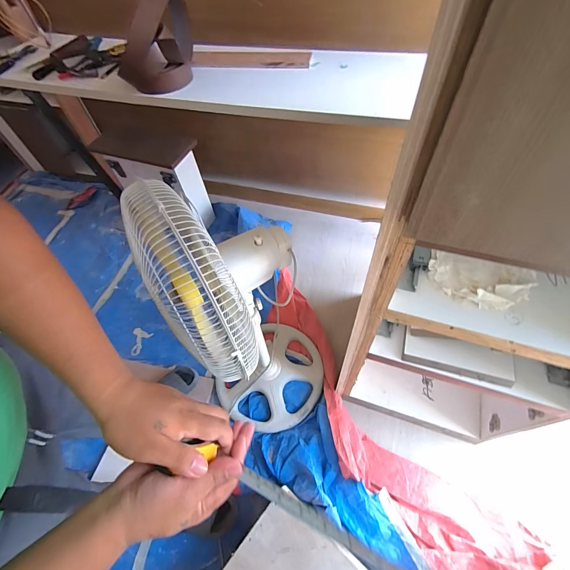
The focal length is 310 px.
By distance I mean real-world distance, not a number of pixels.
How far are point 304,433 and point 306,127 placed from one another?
1147mm

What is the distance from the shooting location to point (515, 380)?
67.2 cm

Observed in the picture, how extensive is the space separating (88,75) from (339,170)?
3.282 feet

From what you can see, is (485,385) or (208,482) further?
(485,385)

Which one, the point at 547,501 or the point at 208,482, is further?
the point at 547,501

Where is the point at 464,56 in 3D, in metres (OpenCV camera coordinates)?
(0.138, -0.176, 0.236)

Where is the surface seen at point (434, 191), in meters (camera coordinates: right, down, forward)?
(0.154, -0.096, 0.316)

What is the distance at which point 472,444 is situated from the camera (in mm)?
1052

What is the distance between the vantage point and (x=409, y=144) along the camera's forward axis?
311mm

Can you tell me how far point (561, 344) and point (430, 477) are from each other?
27.90 inches

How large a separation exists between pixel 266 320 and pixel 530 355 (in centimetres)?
93.0

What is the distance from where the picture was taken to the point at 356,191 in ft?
4.834

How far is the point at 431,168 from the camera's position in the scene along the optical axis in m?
0.296

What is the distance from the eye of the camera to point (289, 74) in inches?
39.63

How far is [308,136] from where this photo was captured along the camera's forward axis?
1261 millimetres

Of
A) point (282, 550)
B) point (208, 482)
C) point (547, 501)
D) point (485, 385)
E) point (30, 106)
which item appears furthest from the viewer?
point (30, 106)

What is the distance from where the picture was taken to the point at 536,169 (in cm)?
26.8

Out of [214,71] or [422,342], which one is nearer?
[422,342]

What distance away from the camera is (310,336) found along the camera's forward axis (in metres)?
1.271

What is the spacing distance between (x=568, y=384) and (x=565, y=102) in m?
0.689

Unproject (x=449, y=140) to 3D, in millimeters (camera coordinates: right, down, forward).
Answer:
(144, -127, 270)

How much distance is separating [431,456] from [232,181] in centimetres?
153.7

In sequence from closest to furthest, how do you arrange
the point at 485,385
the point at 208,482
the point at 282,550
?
the point at 208,482
the point at 485,385
the point at 282,550
